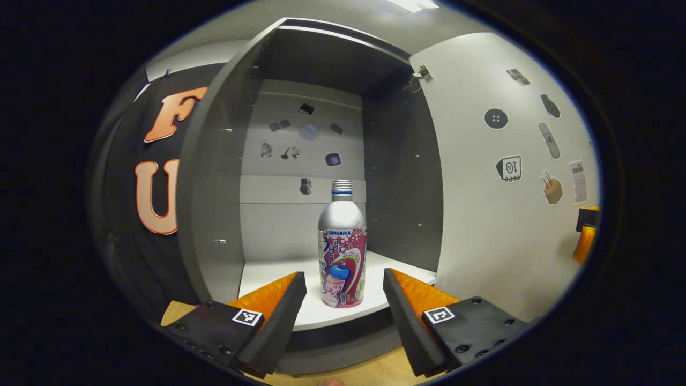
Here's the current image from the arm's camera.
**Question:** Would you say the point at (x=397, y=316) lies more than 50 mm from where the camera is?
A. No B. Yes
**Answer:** B.

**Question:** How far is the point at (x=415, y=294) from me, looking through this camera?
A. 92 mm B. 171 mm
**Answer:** A.

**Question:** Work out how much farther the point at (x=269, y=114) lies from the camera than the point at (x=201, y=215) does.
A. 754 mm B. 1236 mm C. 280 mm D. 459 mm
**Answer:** C.

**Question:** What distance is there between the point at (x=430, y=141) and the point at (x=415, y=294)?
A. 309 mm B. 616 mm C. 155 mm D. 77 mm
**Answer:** A.

